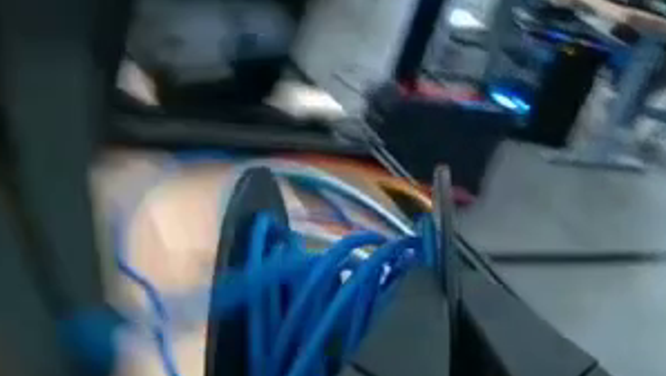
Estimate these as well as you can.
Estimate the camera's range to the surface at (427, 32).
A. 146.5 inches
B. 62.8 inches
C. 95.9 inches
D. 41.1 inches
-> C
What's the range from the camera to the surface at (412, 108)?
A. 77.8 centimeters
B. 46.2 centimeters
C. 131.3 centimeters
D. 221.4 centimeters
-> D
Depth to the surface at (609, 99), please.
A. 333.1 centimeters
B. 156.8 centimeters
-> A
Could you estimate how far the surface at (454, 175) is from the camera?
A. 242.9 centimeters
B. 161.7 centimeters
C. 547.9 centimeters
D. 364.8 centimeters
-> A
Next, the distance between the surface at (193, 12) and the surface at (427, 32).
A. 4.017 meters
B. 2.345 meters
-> B
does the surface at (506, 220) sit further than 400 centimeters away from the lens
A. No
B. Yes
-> A
